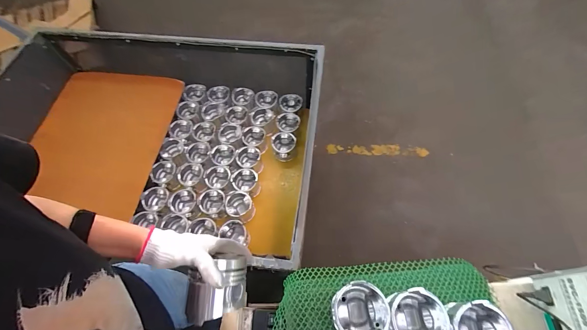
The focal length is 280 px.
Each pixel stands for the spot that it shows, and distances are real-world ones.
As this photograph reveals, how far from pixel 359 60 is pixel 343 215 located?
953 millimetres

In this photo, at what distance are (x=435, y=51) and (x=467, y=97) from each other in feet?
1.318

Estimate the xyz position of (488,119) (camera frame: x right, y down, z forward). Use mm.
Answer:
(1099, -260, 1585)

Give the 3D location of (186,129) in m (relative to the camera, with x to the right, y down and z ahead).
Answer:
(-0.416, -0.138, 1.091)

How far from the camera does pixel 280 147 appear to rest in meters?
1.078

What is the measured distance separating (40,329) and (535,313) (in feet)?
2.344

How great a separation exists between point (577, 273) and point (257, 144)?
2.873 feet

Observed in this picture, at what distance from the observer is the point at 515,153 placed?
150.9 cm

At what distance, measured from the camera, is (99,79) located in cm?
113.4

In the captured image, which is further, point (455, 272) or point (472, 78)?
point (472, 78)

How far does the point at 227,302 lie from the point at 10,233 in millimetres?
288

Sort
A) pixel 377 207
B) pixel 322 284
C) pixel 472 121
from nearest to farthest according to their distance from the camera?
pixel 322 284 → pixel 377 207 → pixel 472 121

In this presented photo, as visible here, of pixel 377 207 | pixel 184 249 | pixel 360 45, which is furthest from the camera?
pixel 360 45

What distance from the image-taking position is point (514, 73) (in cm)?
168.4

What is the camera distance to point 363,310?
1.669 ft

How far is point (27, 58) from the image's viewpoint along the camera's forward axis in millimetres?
1024

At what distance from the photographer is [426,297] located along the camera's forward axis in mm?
475

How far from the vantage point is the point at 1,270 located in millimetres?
357

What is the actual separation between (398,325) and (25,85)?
1408 mm

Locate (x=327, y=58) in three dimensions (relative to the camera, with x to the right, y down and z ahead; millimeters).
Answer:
(206, -659, 1729)

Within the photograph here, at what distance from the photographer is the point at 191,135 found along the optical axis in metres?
1.080

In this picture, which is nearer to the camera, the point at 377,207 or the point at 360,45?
the point at 377,207

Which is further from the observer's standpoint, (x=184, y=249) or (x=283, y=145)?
(x=283, y=145)
